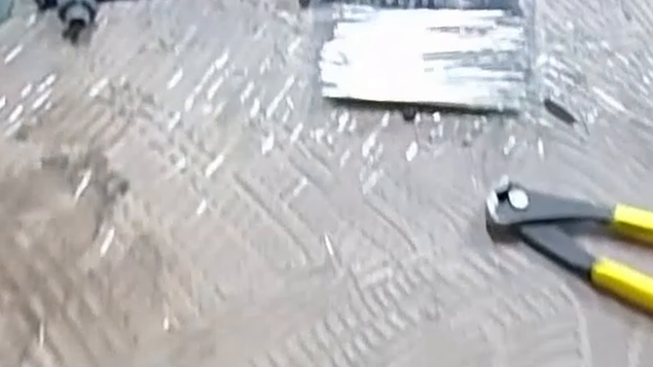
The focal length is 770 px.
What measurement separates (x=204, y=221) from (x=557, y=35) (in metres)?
0.245

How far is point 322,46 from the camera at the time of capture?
490mm

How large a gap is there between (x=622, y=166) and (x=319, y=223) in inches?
6.70

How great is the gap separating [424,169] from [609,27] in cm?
16.6

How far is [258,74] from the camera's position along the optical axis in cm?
48.7

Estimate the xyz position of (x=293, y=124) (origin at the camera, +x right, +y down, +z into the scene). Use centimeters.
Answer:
(-1.9, -3.5, 45.9)

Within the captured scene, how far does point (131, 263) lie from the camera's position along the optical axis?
41.5 centimetres

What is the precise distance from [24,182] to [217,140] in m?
0.106

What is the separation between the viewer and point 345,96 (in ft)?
1.528

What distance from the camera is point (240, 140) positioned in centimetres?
45.6

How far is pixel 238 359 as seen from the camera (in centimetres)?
37.6

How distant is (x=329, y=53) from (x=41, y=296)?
21.0 centimetres

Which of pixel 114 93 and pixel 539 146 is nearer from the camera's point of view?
pixel 539 146

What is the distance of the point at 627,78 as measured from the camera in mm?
451

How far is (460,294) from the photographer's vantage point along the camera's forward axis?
1.253ft

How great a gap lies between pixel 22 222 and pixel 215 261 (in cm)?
11.0

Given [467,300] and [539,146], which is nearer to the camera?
[467,300]

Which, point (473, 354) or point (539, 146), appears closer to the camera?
point (473, 354)

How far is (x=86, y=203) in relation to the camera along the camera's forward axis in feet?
1.446

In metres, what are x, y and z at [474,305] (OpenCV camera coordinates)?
(0.073, 0.059, 0.378)

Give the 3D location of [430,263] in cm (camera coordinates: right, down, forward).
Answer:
(5.3, 4.0, 39.4)

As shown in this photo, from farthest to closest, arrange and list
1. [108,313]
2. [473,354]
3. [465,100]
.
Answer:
[465,100] → [108,313] → [473,354]

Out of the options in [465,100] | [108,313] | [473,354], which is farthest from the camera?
[465,100]
